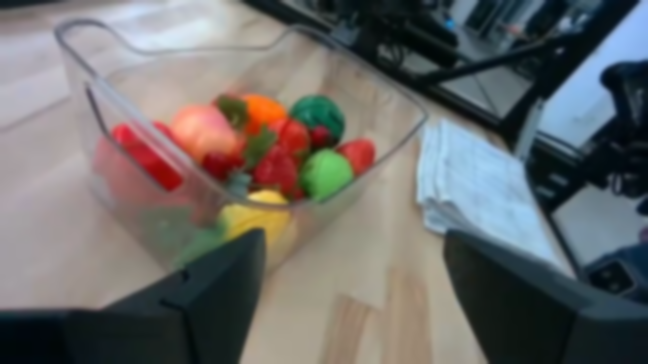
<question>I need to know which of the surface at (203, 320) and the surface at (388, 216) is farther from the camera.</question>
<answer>The surface at (388, 216) is deeper.</answer>
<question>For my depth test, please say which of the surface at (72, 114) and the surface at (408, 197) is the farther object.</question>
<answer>I think the surface at (408, 197).</answer>
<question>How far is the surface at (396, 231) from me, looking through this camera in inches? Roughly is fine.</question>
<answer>About 11 inches from the camera.</answer>
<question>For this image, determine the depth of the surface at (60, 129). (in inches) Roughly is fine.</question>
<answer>Somewhere near 9 inches.</answer>
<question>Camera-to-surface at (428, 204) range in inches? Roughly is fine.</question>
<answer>13 inches from the camera.</answer>
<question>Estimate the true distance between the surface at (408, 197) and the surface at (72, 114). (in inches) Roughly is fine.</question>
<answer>About 11 inches, straight-line.</answer>
